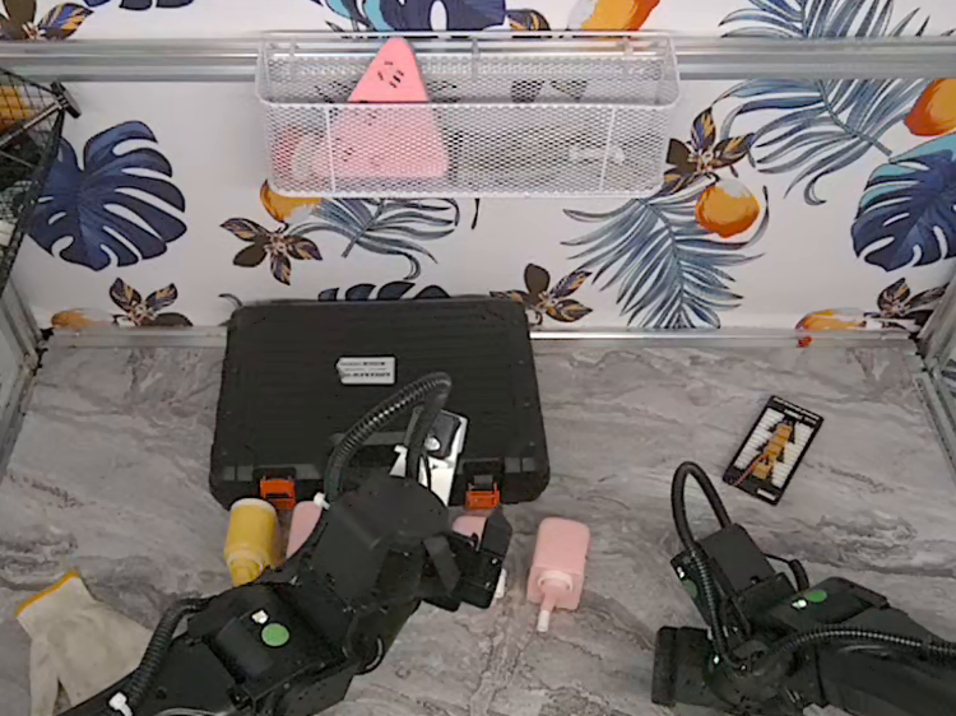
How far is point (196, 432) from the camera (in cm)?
115.0
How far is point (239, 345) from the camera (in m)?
1.150
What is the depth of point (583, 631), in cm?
98.0
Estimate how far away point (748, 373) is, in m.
1.208
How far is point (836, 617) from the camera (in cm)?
63.0
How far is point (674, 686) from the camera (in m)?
0.808
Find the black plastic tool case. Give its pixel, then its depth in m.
(292, 373), 1.109 m
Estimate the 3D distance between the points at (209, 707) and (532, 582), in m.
0.503
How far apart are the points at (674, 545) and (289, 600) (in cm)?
57.7
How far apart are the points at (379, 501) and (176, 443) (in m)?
0.636
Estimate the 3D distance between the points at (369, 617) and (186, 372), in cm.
70.9
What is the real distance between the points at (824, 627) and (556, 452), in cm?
53.9
